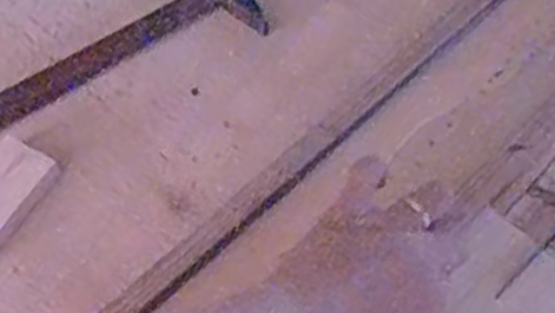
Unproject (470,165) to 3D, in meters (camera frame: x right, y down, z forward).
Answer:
(0.133, 0.006, 0.558)

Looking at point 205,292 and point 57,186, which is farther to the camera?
point 57,186

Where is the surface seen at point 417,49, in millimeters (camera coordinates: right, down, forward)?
(103, -79, 593)

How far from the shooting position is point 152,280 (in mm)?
496

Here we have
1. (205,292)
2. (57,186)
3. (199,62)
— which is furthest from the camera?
(199,62)

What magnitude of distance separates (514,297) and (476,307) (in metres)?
0.026

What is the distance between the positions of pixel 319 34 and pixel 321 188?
5.21 inches

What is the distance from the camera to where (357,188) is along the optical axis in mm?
543

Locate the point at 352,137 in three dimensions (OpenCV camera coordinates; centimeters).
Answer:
(5.2, -1.3, 55.5)

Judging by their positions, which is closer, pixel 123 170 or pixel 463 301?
pixel 463 301

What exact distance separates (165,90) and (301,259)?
173 millimetres

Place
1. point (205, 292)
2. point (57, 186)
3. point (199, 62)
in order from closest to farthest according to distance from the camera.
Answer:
point (205, 292), point (57, 186), point (199, 62)

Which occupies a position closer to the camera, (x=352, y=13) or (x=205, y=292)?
(x=205, y=292)

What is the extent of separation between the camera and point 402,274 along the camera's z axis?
0.526 m

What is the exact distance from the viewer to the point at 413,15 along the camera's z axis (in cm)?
61.4

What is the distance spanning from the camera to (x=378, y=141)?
1.828 ft

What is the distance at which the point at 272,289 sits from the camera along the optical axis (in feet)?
1.693

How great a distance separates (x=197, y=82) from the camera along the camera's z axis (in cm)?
60.8

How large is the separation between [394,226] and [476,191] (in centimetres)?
6.5

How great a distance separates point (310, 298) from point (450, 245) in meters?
0.099

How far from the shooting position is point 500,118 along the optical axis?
580mm

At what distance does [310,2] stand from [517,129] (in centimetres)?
18.4

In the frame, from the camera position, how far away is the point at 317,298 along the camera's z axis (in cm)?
51.9
